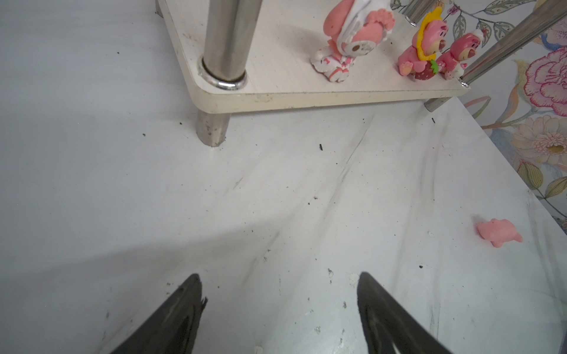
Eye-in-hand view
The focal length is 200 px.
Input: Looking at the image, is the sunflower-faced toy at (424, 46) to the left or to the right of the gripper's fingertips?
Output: right
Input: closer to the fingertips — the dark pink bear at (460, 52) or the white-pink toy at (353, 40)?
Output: the white-pink toy
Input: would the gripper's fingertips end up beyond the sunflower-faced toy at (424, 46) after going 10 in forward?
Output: yes
